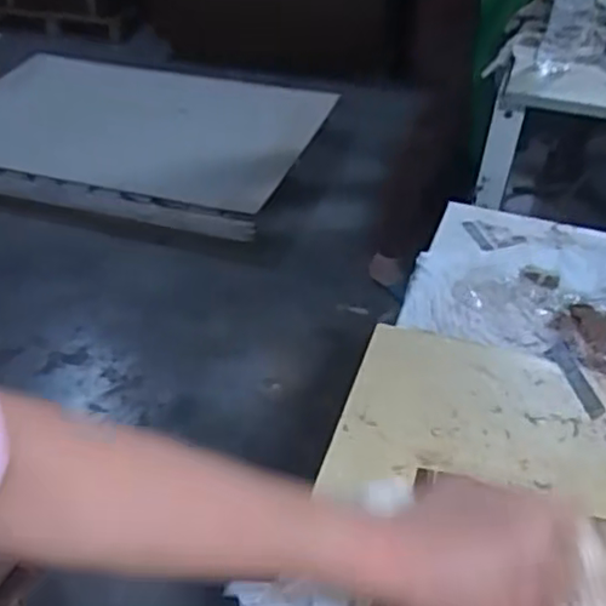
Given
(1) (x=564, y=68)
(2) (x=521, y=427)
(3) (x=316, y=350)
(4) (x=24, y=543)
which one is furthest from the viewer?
(3) (x=316, y=350)

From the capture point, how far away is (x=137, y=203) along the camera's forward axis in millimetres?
2501

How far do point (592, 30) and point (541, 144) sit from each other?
334 millimetres

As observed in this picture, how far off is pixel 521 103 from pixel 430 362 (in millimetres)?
721

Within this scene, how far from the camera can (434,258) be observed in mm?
863

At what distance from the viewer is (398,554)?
37.0cm

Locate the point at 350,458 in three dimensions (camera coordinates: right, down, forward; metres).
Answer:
(0.040, 0.136, 0.611)

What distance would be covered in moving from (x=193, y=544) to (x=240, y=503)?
0.03 meters

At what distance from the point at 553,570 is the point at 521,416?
0.886ft

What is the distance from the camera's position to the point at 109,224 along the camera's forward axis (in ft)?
8.22

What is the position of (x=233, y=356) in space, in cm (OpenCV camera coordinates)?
(-21.4, 16.9, 214.9)

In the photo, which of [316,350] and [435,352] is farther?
[316,350]

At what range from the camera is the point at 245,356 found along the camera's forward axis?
7.178ft

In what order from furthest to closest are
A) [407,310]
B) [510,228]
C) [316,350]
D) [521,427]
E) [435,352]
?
[316,350]
[510,228]
[407,310]
[435,352]
[521,427]

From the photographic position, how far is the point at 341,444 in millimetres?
622

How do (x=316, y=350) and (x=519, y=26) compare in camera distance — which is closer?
(x=519, y=26)

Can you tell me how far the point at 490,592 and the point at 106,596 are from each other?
111.1cm

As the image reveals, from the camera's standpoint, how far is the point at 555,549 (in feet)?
1.27

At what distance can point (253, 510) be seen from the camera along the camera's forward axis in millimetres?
354

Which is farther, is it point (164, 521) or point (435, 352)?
point (435, 352)

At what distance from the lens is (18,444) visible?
0.31m

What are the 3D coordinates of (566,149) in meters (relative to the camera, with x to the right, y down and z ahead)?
(0.505, -0.287, 1.479)

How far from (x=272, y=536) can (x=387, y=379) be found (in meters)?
0.34
